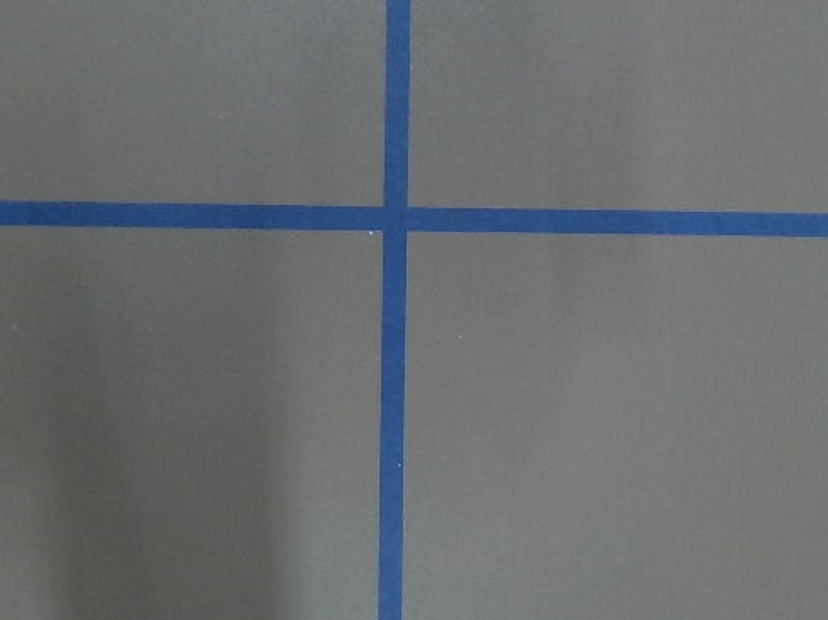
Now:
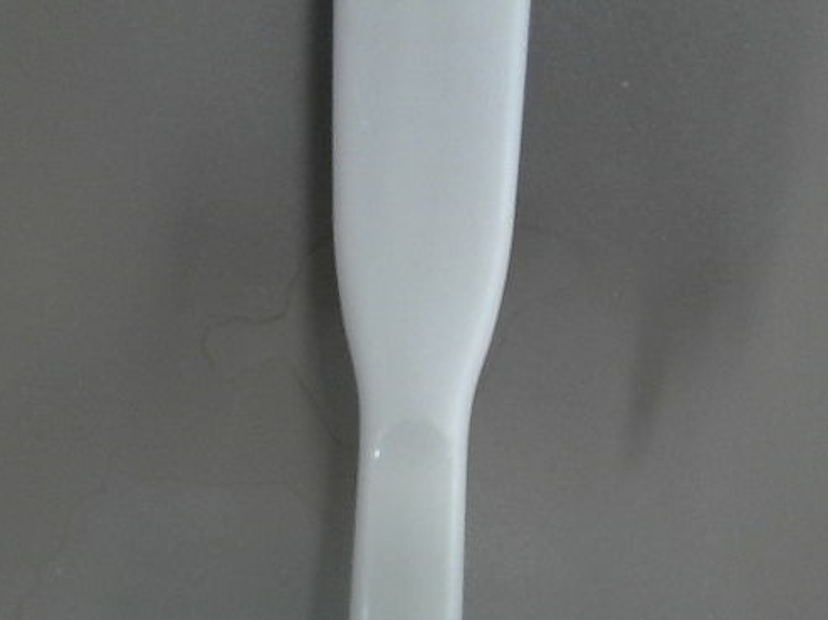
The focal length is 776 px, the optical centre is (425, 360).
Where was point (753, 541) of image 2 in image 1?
[211, 604]
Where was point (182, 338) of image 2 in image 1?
out of view
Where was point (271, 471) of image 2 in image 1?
out of view
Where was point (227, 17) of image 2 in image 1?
out of view
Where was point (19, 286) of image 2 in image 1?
out of view
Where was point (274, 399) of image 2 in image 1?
out of view
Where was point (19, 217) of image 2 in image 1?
out of view
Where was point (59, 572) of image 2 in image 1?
out of view
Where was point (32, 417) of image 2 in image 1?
out of view
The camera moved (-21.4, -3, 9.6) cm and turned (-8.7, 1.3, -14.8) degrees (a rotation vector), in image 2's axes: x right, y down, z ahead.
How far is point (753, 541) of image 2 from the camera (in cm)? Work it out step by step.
Same point in image 1: (211, 604)
Lens distortion: small
With the camera's turn undone = (211, 604) rotated by (8.7, -1.3, 14.8) degrees = (159, 419)
Disparity in x = 159 - 753 = -594 px
Pixels from centre = 159 - 425 = -266 px
Depth = (focal length × move right - pixels from centre × move ahead) / disparity = (776 × (-21.4) - (-266) × 9.6) / (-594) = (-16606.4 - (-2553.6)) / (-594) = -14052.8 / (-594) = 23.7 cm
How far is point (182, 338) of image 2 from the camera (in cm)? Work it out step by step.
Same point in image 1: out of view, so can't triangulate
Estimated depth ≈ 22.0 cm
